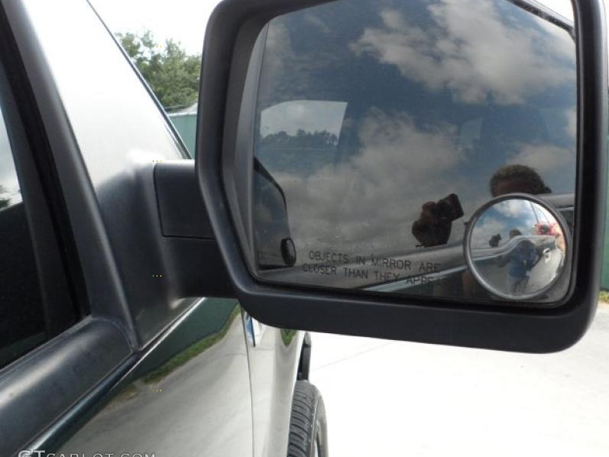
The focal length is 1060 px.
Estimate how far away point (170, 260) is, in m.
0.697
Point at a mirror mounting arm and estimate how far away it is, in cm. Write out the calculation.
Pixel: (188, 235)
Edge pixels: (167, 161), (203, 296)
Apparent size = √((203 - 167)² + (296 - 161)²) = 140 px
Real size ≈ 9.2 cm
Depth = focal length · real size / apparent size = 1060 · 9.2 / 140 = 69.7 cm
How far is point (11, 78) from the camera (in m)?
0.623
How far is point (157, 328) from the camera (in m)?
0.671
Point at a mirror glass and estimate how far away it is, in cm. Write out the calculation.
Pixel: (406, 131)
Edge pixels: (250, 244), (571, 17)
Apparent size = √((571 - 250)² + (244 - 17)²) = 393 px
Real size ≈ 25.0 cm
Depth = focal length · real size / apparent size = 1060 · 25.0 / 393 = 67.4 cm
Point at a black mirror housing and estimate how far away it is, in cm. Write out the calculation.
Pixel: (370, 306)
Edge pixels: (199, 118), (602, 240)
Apparent size = √((602 - 199)² + (240 - 118)²) = 421 px
Real size ≈ 25.6 cm
Depth = focal length · real size / apparent size = 1060 · 25.6 / 421 = 64.5 cm
